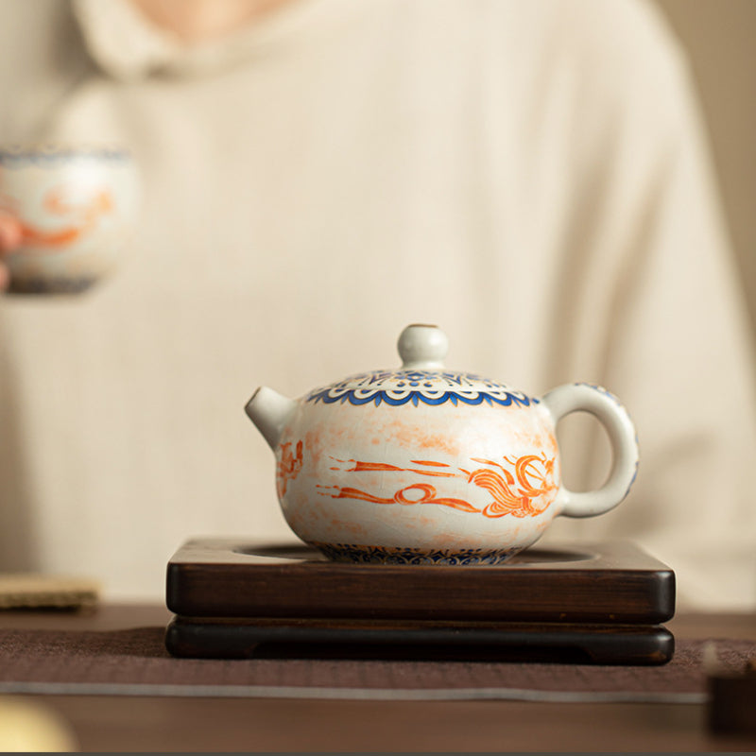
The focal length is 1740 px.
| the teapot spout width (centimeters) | 1.8 |
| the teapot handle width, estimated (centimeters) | 3.1 |
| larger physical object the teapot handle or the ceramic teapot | ceramic teapot |
